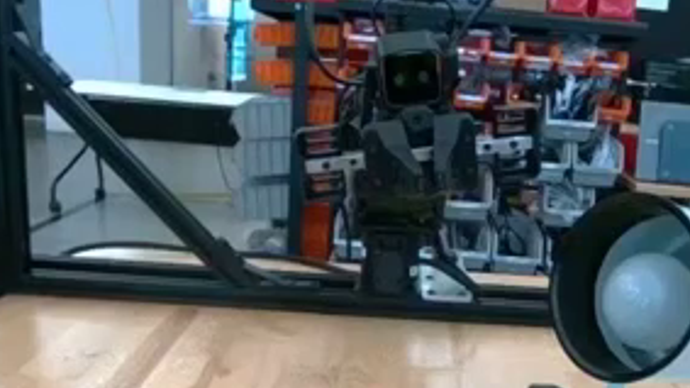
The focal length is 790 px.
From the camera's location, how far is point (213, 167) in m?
3.751

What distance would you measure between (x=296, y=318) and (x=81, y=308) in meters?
0.193

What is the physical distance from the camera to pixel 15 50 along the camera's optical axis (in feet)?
2.419

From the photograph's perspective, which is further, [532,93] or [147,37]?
[147,37]

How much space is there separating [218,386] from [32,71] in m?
0.336

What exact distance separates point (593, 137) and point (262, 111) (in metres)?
1.098

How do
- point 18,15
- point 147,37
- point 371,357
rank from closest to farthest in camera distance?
point 371,357 → point 18,15 → point 147,37

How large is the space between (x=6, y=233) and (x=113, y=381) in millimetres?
246

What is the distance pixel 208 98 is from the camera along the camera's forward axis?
379.7cm

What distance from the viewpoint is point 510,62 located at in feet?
7.162

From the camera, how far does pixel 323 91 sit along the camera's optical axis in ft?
8.580

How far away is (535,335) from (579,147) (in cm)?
158.4

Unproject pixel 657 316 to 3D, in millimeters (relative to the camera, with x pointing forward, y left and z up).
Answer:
(427, -177, -69)

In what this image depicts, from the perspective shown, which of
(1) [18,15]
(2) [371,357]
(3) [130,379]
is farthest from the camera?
(1) [18,15]

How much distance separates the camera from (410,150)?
58.5 cm

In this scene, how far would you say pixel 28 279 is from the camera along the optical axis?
78.3 centimetres

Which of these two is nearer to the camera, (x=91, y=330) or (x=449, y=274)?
(x=91, y=330)

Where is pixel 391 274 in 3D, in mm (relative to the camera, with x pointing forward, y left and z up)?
(760, -46, -78)

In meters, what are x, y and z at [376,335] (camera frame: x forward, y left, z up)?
(0.706, -0.030, -0.128)

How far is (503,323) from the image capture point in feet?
2.459

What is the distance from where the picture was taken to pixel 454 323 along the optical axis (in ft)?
2.461

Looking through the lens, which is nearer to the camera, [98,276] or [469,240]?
[98,276]

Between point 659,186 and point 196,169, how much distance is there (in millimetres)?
2244
